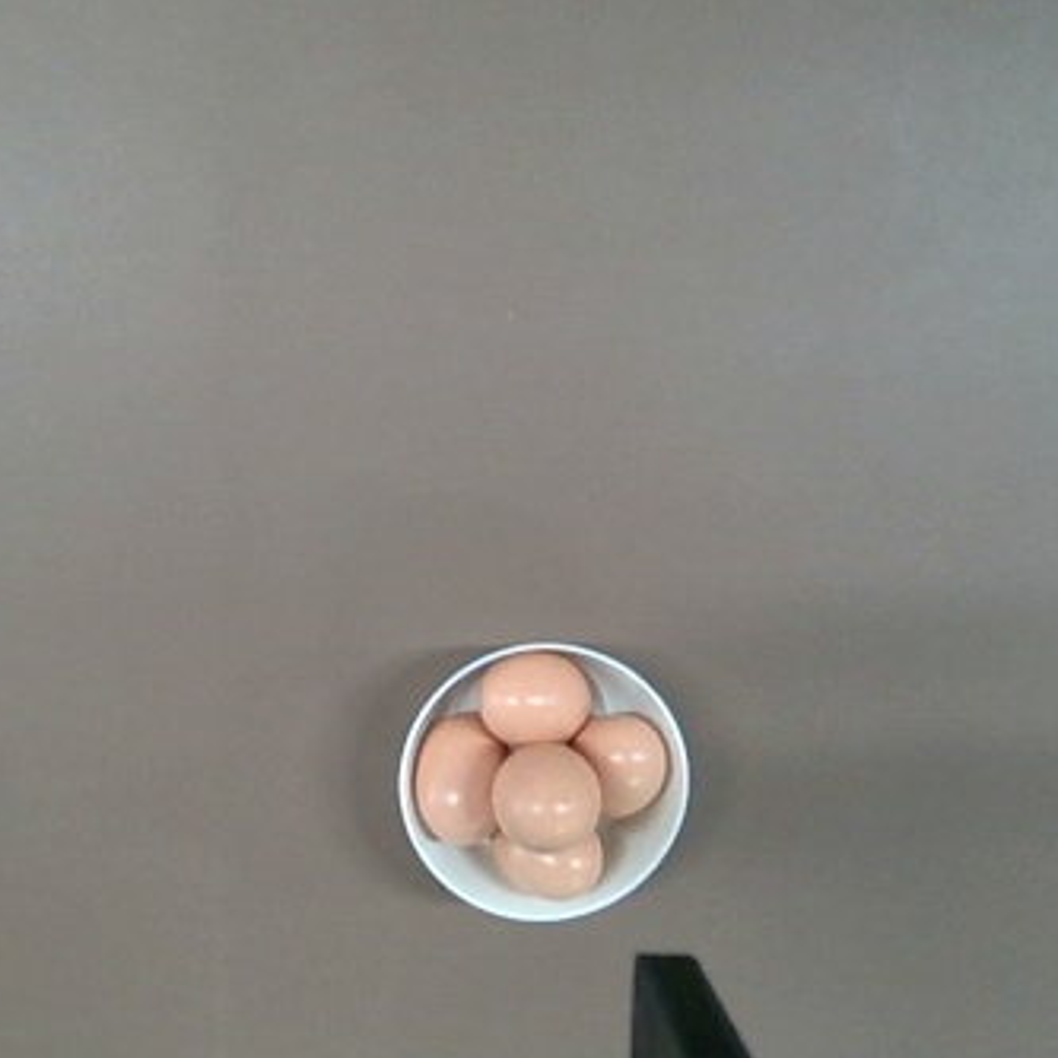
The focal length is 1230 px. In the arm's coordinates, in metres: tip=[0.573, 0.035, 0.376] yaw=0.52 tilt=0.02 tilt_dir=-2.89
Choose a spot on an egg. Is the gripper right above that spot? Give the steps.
Egg: at (535, 694)
Going straight down, the gripper lands at: (346, 573)
Error right in the image ~ 0.077 m
Error up in the image ~ -0.043 m
Image right, in the arm's axes = (cos(yaw), sin(yaw)) = (cos(0.52), sin(0.52)) = (0.868, 0.497)
Image up, in the arm's axes = (-sin(yaw), cos(yaw)) = (-0.497, 0.868)
Move = error right * image right + error up * image up = 0.077 * (0.868, 0.497) + (-0.043) * (-0.497, 0.868) = (0.088, 0.001) m
Target = tip + move = (0.573, 0.035) + (0.088, 0.001) = (0.661, 0.036) m
Distance to move = sqrt(0.088**2 + 0.001**2) = 0.088 m
Lined up (within 0.02 m)? 0.088 >= 0.02, so no
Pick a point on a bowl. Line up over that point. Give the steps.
Bowl: at (633, 846)
Going straight down, the gripper lands at: (346, 573)
Error right in the image ~ 0.120 m
Error up in the image ~ -0.112 m
Image right, in the arm's axes = (cos(yaw), sin(yaw)) = (cos(0.52), sin(0.52)) = (0.868, 0.497)
Image up, in the arm's axes = (-sin(yaw), cos(yaw)) = (-0.497, 0.868)
Move = error right * image right + error up * image up = 0.120 * (0.868, 0.497) + (-0.112) * (-0.497, 0.868) = (0.160, -0.038) m
Target = tip + move = (0.573, 0.035) + (0.160, -0.038) = (0.733, -0.003) m
Distance to move = sqrt(0.160**2 + (-0.038)**2) = 0.164 m
Lined up already (within 0.02 m)? 0.164 >= 0.02, so no
